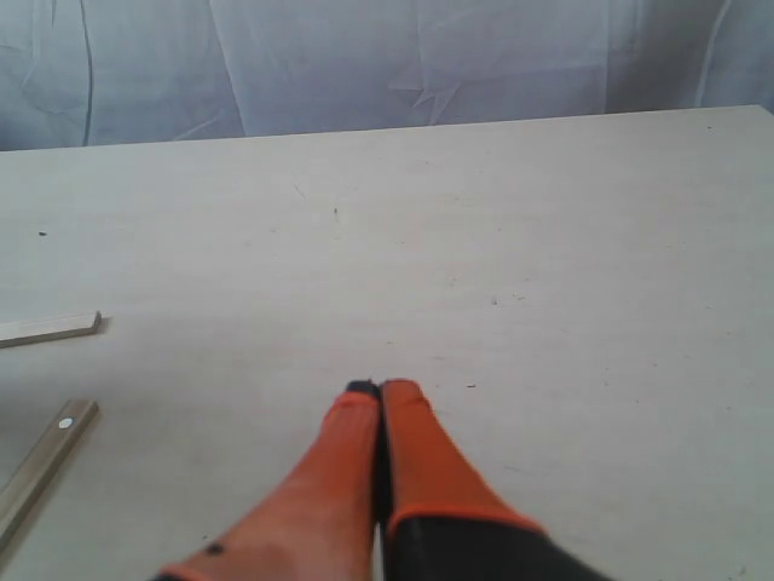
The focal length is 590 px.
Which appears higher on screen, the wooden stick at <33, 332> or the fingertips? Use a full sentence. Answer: The wooden stick at <33, 332> is higher in the picture.
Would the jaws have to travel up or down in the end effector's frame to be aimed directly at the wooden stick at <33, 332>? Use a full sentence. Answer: To aim directly at the wooden stick at <33, 332>, the end effector must shift, in its own frame, down.
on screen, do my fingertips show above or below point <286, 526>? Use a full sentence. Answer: The fingertips appear above point <286, 526> in the image.
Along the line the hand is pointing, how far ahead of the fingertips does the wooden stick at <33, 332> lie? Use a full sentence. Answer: The approach depth from the fingertips to the wooden stick at <33, 332> is about 27.7 cm.
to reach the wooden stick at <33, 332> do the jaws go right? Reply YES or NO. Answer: NO
